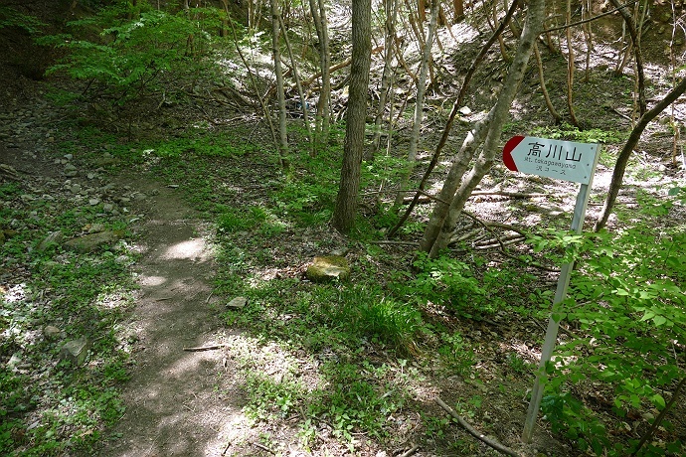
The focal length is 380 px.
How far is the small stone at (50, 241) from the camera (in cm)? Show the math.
Endpoints: (41, 250), (61, 231)
Actual size ≈ 35.9 cm
Apparent size = √((61 − 41)² + (250 − 231)²) = 28 px
Depth = focal length × actual size / apparent size = 380 × 35.9 / 28 = 487.2 cm
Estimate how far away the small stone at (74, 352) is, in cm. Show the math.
Endpoints: (60, 351), (88, 351)
Actual size ≈ 25.0 cm
Apparent size = 88 − 60 = 28 px
Depth = focal length × actual size / apparent size = 380 × 25.0 / 28 = 339.3 cm
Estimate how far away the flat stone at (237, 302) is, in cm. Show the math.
Endpoints: (226, 304), (246, 302)
Actual size ≈ 22.7 cm
Apparent size = √((246 − 226)² + (304 − 302)²) = 20 px
Depth = focal length × actual size / apparent size = 380 × 22.7 / 20 = 431.3 cm
